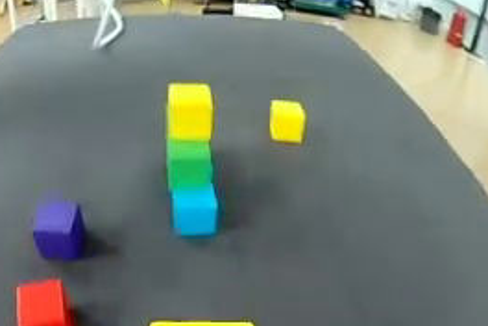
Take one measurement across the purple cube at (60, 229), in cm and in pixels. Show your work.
Actual span ≈ 4.4 cm
Opposite edges: (60, 200), (60, 262)
Apparent span = 262 - 200 = 62 px
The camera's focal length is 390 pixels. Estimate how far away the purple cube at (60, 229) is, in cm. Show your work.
Distance from the camera = focal length × actual span / apparent span = 390 × 4.4 / 62 = 27.7 cm
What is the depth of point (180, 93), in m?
0.276
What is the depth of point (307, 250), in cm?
29.2
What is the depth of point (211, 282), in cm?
26.6
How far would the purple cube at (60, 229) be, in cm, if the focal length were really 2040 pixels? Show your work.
Distance from the camera = focal length × actual span / apparent span = 2040 × 4.4 / 62 = 144.8 cm
